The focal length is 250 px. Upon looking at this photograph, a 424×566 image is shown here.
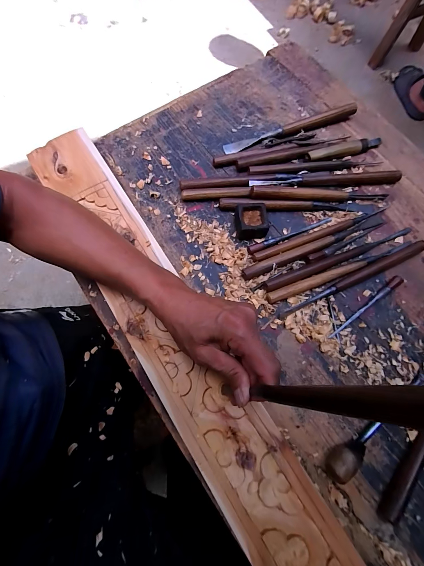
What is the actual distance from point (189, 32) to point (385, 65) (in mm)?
1021

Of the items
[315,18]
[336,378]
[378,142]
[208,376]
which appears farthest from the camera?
[315,18]

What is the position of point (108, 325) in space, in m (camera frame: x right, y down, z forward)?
(-0.143, 0.060, 0.345)

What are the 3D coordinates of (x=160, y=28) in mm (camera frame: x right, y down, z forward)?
(-281, -1398, 1402)

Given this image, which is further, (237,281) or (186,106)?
(186,106)

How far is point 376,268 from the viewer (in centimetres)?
36.3

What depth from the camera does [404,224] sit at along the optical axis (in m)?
0.403

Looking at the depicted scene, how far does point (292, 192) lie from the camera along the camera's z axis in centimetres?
39.2

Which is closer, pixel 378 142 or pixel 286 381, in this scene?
pixel 286 381

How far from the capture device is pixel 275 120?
0.468m

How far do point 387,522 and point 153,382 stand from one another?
314mm

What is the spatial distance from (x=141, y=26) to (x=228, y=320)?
1777 millimetres

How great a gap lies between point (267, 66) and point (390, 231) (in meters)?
0.410

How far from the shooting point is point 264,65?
1.671ft

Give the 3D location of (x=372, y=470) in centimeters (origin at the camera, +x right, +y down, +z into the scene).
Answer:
(19.6, 22.9, 29.6)

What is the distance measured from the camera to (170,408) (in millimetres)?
294

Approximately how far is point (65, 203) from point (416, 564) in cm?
57.9

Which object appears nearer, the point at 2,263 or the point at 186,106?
the point at 186,106

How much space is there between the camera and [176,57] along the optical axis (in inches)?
54.94

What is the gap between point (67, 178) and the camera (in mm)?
385

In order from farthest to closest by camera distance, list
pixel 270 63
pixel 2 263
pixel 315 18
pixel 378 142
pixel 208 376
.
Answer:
pixel 315 18
pixel 2 263
pixel 270 63
pixel 378 142
pixel 208 376

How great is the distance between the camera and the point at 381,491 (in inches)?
11.47

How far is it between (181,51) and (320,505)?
74.16 inches
